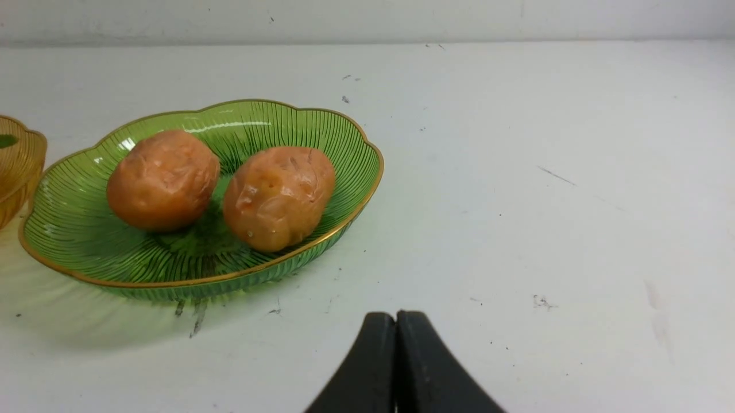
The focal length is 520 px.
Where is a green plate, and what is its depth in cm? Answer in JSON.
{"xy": [192, 263], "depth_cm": 35.6}
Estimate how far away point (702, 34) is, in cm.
71.0
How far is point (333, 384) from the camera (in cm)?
8.5
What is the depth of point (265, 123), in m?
0.475
